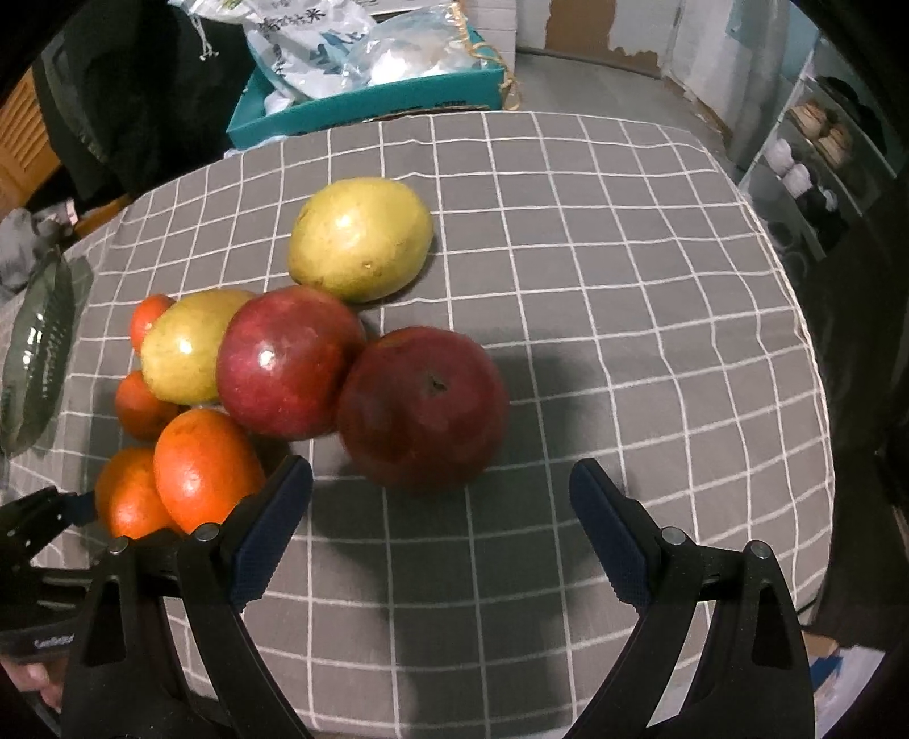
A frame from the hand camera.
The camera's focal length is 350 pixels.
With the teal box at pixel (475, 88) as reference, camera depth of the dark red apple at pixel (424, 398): closer.
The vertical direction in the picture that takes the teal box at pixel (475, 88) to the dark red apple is down.
